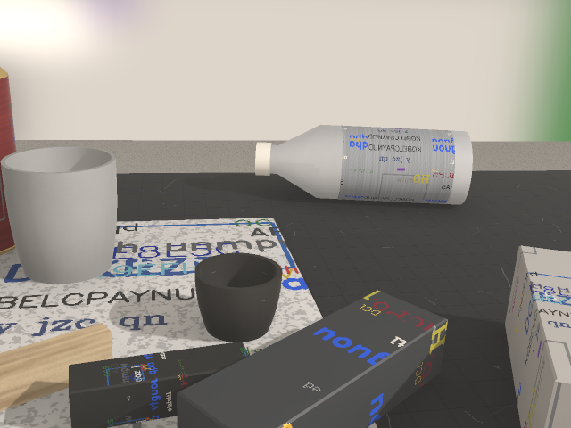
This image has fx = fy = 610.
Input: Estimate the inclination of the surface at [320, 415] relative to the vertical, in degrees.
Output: 0
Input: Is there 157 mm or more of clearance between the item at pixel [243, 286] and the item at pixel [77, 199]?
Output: nope
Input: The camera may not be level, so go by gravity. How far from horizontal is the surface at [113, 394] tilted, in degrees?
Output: 90
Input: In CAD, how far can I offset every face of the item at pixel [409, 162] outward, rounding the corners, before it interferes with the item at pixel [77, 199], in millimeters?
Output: 163
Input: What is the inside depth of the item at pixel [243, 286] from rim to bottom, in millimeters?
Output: 31
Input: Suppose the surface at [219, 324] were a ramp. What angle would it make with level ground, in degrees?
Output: 77
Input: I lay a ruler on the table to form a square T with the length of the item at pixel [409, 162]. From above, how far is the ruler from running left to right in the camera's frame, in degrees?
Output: 89
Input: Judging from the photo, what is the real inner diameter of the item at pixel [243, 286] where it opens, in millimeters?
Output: 42
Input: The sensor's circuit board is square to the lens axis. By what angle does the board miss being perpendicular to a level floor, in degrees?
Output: 20
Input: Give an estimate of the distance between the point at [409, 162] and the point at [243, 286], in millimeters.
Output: 231
